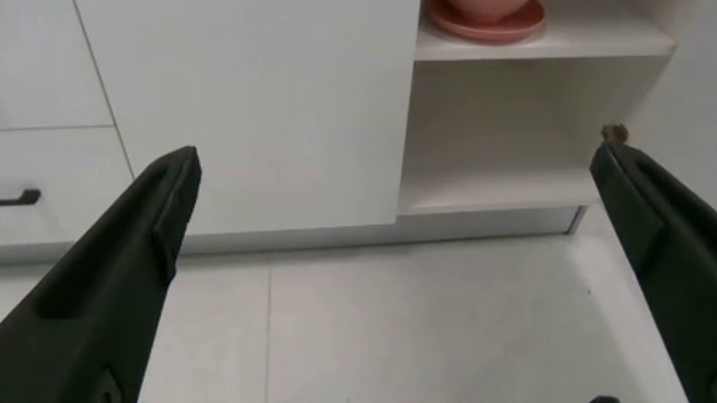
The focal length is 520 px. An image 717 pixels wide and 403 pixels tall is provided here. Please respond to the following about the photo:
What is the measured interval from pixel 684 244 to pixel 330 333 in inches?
29.51

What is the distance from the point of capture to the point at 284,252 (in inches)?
35.92

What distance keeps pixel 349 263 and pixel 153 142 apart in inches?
14.95

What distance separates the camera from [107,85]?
0.630 metres

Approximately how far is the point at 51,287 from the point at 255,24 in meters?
0.560

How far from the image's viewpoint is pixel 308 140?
0.711 metres

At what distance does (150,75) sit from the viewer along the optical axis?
626 millimetres

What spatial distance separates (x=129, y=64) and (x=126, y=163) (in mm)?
150

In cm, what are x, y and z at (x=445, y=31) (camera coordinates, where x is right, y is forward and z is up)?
(11.7, 69.8, 22.9)

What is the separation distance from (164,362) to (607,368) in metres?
0.662

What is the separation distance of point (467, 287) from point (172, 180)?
808 mm

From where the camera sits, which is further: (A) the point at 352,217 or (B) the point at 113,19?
(A) the point at 352,217

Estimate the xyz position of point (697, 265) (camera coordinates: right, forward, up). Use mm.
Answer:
(60, 91, -11)

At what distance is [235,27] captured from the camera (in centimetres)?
59.7

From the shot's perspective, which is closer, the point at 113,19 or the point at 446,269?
the point at 113,19

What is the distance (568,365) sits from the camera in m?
0.790

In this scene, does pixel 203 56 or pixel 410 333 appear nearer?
pixel 203 56

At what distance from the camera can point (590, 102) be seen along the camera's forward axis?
0.896 meters

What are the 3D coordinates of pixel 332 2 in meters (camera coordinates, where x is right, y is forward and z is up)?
(-0.029, 0.588, 0.225)

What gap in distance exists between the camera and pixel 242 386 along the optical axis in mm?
752

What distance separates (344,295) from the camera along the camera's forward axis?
2.820ft
